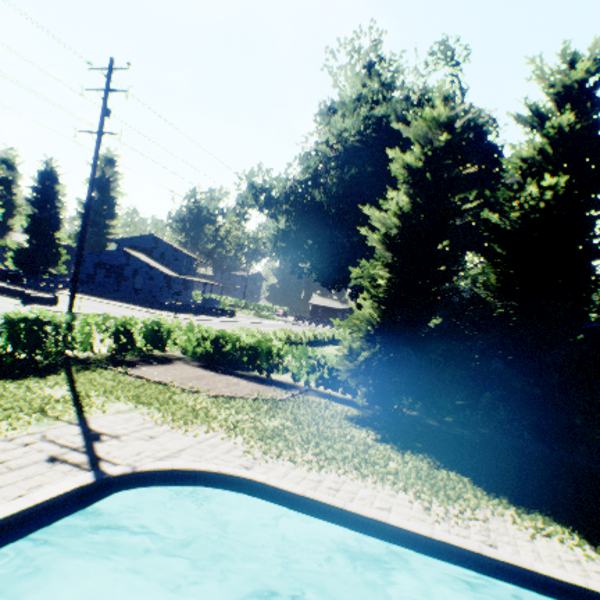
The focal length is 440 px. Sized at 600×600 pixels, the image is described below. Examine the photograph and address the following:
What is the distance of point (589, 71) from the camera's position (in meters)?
14.2

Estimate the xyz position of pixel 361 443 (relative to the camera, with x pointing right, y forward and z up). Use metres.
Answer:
(1.82, 12.77, -4.23)

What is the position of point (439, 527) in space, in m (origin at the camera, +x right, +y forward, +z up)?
(2.68, 8.28, -4.37)

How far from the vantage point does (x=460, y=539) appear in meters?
7.83

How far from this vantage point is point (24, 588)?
6.73m

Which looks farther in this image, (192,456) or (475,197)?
(475,197)

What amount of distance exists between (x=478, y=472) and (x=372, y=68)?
2624cm

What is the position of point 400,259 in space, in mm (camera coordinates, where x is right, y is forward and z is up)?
(3763, 16524, 1476)

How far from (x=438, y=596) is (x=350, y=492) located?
7.89ft

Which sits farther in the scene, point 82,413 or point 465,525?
point 82,413

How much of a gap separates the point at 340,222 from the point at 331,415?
2144 cm

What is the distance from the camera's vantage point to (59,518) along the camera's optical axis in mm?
7167

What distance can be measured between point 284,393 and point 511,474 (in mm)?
8864

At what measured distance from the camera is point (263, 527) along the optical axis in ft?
29.2

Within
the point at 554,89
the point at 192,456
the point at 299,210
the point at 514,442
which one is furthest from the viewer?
the point at 299,210

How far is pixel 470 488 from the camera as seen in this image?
10503 millimetres

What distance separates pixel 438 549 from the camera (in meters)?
7.77

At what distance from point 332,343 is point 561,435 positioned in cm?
3713

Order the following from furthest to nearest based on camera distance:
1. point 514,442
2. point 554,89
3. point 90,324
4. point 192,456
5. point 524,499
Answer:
point 90,324 > point 514,442 > point 554,89 > point 524,499 > point 192,456

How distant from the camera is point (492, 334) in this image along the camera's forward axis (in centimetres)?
1409

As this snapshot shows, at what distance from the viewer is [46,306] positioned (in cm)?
3387

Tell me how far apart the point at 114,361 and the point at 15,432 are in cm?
912

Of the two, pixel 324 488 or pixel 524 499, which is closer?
pixel 324 488
